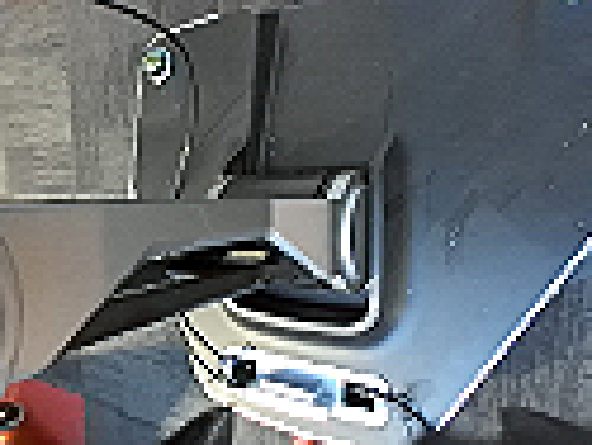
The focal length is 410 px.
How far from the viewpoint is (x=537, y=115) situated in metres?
0.421

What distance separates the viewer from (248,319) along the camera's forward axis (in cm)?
56.3

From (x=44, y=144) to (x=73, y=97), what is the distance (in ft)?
0.639

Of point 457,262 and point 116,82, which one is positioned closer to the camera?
point 457,262

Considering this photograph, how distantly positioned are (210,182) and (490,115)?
39.5cm

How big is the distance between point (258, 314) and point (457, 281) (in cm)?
25.3

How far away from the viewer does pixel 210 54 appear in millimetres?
634

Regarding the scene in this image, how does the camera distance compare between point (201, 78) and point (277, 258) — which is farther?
point (201, 78)

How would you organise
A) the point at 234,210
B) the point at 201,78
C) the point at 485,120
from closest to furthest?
1. the point at 234,210
2. the point at 485,120
3. the point at 201,78

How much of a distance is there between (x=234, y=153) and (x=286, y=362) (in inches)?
12.10

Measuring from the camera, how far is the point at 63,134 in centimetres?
120.7

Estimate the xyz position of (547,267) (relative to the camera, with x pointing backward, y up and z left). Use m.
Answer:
(-0.418, -0.046, -0.257)

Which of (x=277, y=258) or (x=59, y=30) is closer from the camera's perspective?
(x=277, y=258)

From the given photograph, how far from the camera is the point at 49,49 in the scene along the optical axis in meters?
1.211

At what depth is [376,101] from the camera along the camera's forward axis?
54.4cm

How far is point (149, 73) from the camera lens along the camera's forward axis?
0.684 m

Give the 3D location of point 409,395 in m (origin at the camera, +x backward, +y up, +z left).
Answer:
(-0.480, -0.203, -0.134)

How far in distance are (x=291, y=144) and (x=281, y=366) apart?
31.5 centimetres

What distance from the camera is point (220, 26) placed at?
0.621m

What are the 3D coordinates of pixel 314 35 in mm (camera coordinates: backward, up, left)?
(-586, 265, -27)

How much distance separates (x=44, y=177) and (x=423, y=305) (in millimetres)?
1235

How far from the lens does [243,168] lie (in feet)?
1.970

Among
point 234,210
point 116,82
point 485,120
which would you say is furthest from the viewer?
point 116,82
